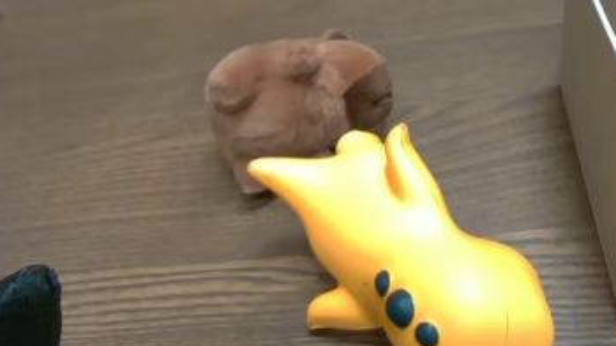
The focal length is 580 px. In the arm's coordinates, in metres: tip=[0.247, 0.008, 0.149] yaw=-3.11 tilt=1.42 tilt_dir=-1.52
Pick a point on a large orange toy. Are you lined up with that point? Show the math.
Large orange toy: pixel (442, 286)
Going straight down, the gripper lands: below the picture
Error right in the picture: about 0.021 m
Error up in the picture: about 0.069 m
Picture right, in the arm's axes = (cos(yaw), sin(yaw)) = (cos(-3.11), sin(-3.11)) = (-1.000, -0.032)
Picture up, in the arm's axes = (-sin(yaw), cos(yaw)) = (0.032, -1.000)
Move = error right * picture right + error up * picture up = 0.021 * (-1.000, -0.032) + 0.069 * (0.032, -1.000) = (-0.019, -0.070) m
Goal = tip + move = (0.247, 0.008) + (-0.019, -0.070) = (0.228, -0.062) m
Distance to move = sqrt((-0.019)^2 + (-0.070)^2) = 0.073 m
Lined up (within 0.02 m)? 0.073 >= 0.02, so no
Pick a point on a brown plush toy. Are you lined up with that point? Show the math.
Brown plush toy: pixel (297, 90)
Going straight down, the gripper lands: below the picture
Error right in the picture: about -0.041 m
Error up in the picture: about 0.209 m
Picture right, in the arm's axes = (cos(yaw), sin(yaw)) = (cos(-3.11), sin(-3.11)) = (-1.000, -0.032)
Picture up, in the arm's axes = (-sin(yaw), cos(yaw)) = (0.032, -1.000)
Move = error right * picture right + error up * picture up = -0.041 * (-1.000, -0.032) + 0.209 * (0.032, -1.000) = (0.048, -0.208) m
Goal = tip + move = (0.247, 0.008) + (0.048, -0.208) = (0.295, -0.200) m
Distance to move = sqrt(0.048^2 + (-0.208)^2) = 0.213 m
Lined up (within 0.02 m)? 0.213 >= 0.02, so no
